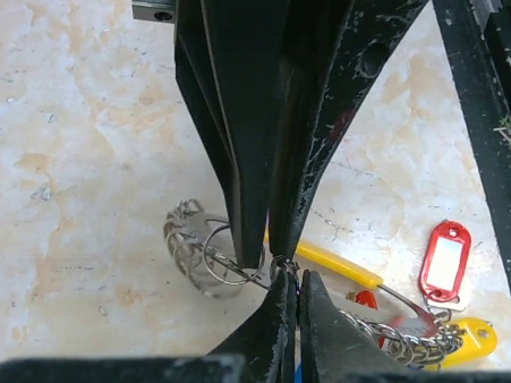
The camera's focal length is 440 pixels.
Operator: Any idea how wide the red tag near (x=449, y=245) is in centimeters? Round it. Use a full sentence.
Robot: The breadth of the red tag near (x=449, y=245) is about 2 centimeters.
